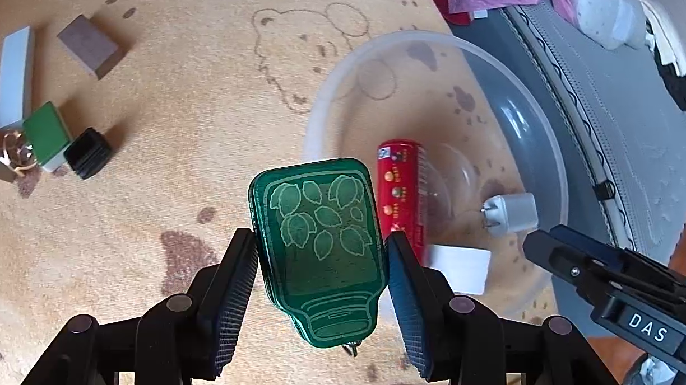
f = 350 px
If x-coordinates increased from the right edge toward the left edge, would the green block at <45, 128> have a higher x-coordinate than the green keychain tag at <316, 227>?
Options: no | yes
yes
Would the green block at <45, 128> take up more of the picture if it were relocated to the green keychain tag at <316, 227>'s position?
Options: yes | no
yes
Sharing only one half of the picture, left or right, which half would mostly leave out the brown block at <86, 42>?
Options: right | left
right
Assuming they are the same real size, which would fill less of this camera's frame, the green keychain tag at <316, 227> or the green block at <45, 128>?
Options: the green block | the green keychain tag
the green block
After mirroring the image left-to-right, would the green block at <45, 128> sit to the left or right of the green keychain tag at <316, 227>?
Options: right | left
right
